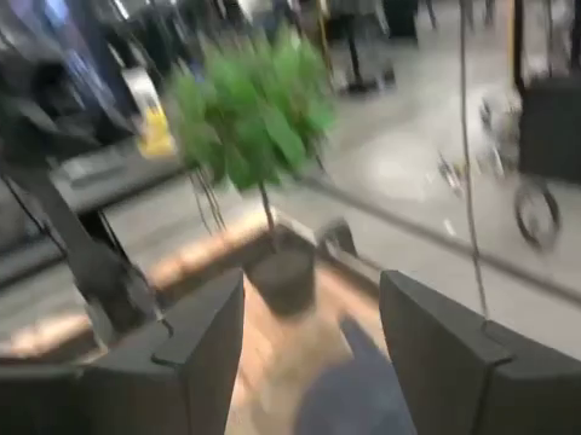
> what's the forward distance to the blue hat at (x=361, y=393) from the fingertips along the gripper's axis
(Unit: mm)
That'd be 217 mm.
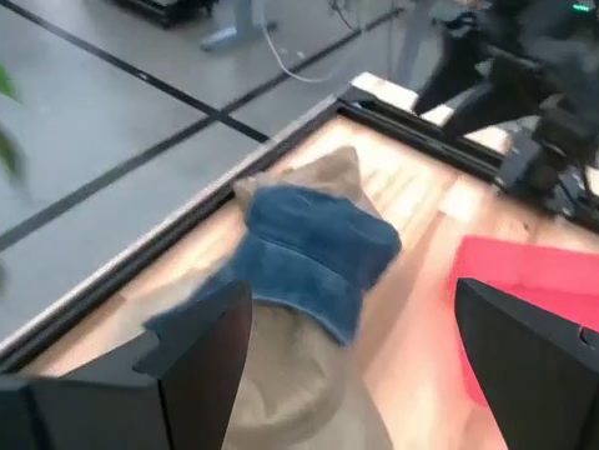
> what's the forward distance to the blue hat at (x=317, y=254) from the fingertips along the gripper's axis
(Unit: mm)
That'd be 277 mm.
